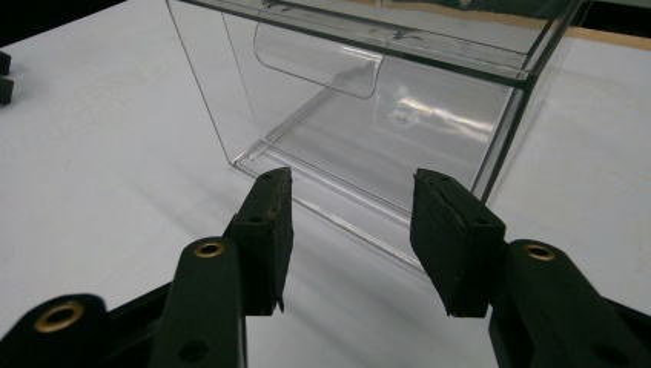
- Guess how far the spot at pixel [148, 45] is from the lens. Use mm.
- ~381 millimeters
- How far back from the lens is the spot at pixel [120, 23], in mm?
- ~434 millimeters
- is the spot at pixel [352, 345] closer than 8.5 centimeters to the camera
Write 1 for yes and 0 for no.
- 0
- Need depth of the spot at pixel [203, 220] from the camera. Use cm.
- ~20.3 centimeters
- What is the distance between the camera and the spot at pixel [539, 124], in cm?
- ~23.9 centimeters
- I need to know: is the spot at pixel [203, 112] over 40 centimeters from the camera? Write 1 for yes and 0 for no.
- 0
